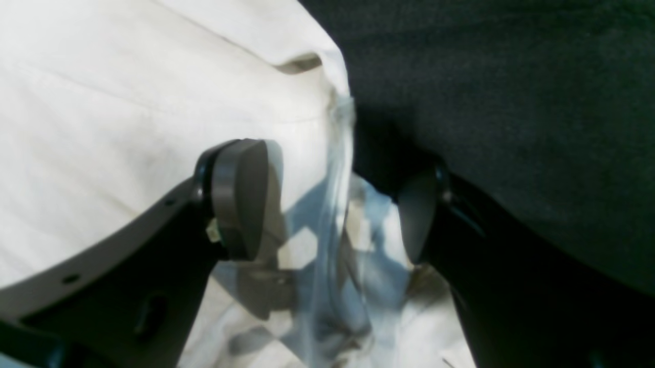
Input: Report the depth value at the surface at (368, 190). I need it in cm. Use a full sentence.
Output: The camera is separated from the surface at (368, 190) by 11.9 centimetres.
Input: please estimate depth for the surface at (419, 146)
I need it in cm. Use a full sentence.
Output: Measured from the camera, the surface at (419, 146) is 12.9 centimetres away.
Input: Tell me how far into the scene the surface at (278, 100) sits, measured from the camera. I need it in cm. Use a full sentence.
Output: The camera is separated from the surface at (278, 100) by 11.0 centimetres.
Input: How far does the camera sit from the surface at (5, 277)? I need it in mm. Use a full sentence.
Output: From where the picture was taken, the surface at (5, 277) is about 168 millimetres away.
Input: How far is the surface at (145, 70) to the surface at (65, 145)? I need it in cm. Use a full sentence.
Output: The surface at (145, 70) and the surface at (65, 145) sit about 6.5 centimetres from each other.
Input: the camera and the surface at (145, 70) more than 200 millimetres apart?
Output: No.
